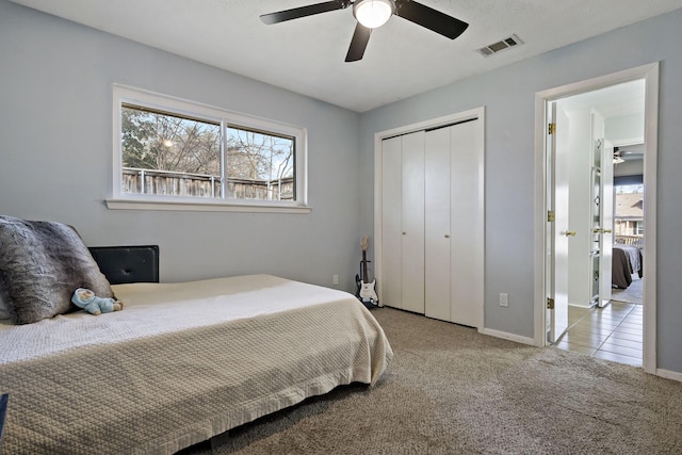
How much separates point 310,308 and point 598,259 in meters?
3.98

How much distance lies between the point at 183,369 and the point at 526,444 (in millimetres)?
1547

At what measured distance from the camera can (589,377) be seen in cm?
219

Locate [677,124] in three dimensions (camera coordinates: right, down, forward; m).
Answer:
(2.13, -0.65, 2.13)

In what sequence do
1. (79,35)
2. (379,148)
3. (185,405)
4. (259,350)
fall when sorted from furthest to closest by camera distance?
(379,148) > (79,35) > (259,350) > (185,405)

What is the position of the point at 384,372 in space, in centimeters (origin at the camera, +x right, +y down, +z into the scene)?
(29, 96, 223)

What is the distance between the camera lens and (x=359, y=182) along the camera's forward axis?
4.20 m

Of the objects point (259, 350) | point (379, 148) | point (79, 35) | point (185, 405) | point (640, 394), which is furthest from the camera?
point (379, 148)

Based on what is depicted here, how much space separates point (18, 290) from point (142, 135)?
5.10 feet

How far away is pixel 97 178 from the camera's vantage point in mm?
2381

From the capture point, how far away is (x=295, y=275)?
11.6 ft

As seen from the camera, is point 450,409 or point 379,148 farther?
point 379,148

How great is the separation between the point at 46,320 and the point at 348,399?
1540 millimetres

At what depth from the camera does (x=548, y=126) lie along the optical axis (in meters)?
2.73

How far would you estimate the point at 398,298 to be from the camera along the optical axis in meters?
3.93

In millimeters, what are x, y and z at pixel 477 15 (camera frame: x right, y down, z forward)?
(889, -1376, 2186)

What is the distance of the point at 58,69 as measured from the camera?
223 centimetres

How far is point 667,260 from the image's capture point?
2.17 metres

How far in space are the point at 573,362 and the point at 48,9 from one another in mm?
4265

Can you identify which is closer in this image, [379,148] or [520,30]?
[520,30]

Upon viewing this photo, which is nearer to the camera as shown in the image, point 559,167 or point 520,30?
point 520,30

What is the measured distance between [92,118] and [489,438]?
309 cm

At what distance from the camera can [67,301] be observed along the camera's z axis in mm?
1668
